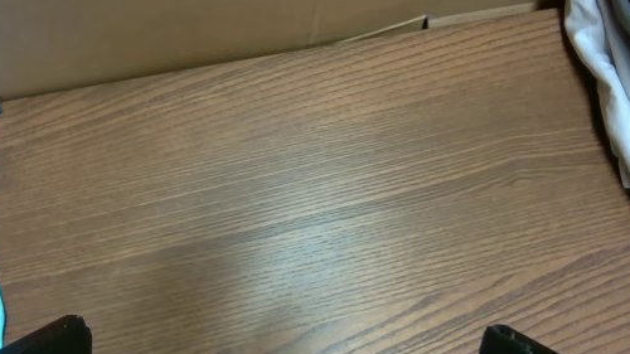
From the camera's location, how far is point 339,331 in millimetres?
343

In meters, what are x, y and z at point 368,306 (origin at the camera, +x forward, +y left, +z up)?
(0.352, -0.046, -0.112)

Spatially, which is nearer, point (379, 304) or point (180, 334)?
point (180, 334)

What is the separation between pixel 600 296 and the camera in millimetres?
384

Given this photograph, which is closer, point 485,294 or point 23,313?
point 23,313

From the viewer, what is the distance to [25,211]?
332 mm

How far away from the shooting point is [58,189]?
13.41 inches

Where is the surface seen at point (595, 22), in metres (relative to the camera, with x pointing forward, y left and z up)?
(0.429, -0.277, 0.153)

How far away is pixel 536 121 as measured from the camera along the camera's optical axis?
424 millimetres

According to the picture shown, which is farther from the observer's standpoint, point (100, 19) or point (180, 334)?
point (180, 334)

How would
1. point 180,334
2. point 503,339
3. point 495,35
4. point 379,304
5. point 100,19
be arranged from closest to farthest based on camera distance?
point 503,339 → point 100,19 → point 180,334 → point 379,304 → point 495,35

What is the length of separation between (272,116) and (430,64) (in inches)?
6.69

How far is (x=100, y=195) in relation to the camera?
34.5 centimetres

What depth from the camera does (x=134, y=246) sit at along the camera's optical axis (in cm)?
33.8

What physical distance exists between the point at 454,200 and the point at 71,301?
346mm

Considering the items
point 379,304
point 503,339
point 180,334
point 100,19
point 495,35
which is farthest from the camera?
point 495,35

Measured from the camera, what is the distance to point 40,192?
33.8 cm

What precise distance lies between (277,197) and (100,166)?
0.16 meters

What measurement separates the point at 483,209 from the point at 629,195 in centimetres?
15.2

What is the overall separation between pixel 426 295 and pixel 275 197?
15.9 cm

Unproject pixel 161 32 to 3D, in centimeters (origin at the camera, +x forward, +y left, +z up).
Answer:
(33.7, 12.8, 12.1)

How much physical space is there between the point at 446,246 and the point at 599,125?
0.694 ft

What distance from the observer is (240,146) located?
0.38 meters
